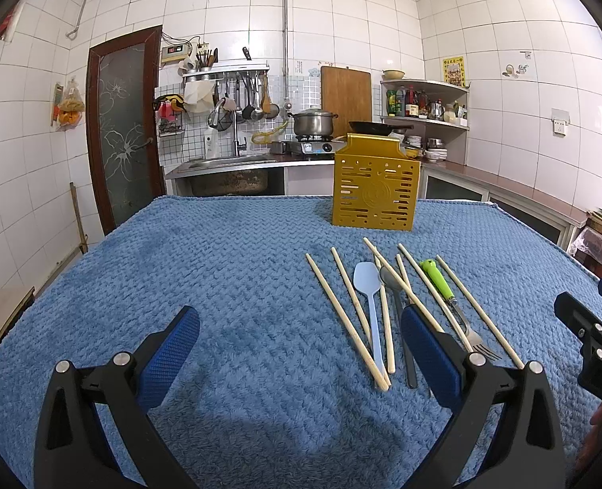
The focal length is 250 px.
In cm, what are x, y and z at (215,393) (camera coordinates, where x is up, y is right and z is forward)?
(-11.4, -6.5, 15.4)

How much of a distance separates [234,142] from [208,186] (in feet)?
1.463

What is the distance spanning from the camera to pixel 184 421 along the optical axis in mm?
128

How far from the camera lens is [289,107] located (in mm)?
1520

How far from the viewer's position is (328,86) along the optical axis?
157.2cm

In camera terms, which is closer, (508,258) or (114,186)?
(508,258)

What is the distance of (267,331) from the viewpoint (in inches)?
8.60

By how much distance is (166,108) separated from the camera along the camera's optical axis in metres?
1.308

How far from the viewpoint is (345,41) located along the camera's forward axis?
144.7 centimetres

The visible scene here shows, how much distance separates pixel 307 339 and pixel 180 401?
0.124 metres

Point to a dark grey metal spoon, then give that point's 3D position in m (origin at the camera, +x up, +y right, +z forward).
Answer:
(394, 287), at (-0.050, 0.107, 0.265)

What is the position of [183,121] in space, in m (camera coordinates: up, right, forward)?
(0.865, -0.825, 1.431)

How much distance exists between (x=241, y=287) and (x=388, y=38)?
2.387 m

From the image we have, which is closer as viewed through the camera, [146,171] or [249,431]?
[249,431]

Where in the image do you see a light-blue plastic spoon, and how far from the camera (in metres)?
(370, 299), 0.255 metres

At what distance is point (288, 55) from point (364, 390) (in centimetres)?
195.4

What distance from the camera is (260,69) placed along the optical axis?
134.4 cm

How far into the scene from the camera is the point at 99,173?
136.6 centimetres
